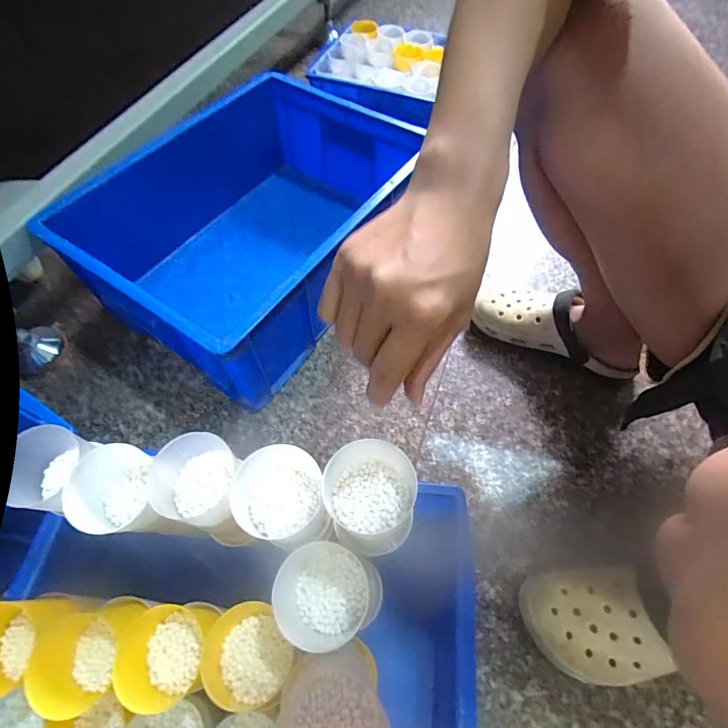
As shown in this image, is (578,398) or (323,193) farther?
(323,193)

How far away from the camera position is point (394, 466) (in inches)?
12.37

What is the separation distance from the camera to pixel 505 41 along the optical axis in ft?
0.79

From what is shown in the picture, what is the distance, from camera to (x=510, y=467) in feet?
1.76

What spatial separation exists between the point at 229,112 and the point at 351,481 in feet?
2.13

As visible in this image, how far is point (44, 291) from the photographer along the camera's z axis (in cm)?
66.0

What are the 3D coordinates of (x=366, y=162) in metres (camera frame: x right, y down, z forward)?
(0.005, -0.343, 0.701)

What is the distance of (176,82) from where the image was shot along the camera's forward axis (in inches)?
27.38

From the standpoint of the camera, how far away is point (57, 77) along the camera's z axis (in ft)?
4.61

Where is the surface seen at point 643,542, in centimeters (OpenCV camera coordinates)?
(32.3, 20.6, 47.5)

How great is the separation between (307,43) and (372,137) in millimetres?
648

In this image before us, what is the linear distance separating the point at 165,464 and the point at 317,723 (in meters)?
0.20

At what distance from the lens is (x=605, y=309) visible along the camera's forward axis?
0.49 meters

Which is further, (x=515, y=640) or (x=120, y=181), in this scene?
(x=120, y=181)

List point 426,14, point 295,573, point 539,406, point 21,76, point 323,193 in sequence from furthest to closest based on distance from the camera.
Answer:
point 21,76 > point 426,14 > point 323,193 > point 539,406 > point 295,573

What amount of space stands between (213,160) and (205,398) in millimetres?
418

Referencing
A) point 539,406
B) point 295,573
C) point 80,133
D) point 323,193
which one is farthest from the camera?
point 80,133

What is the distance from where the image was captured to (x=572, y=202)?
1.104 feet

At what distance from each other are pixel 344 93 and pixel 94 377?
2.286 feet

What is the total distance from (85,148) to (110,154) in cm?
4.1

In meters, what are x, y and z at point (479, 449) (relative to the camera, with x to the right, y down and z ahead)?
(0.155, 0.115, 0.552)

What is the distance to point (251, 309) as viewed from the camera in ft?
2.12
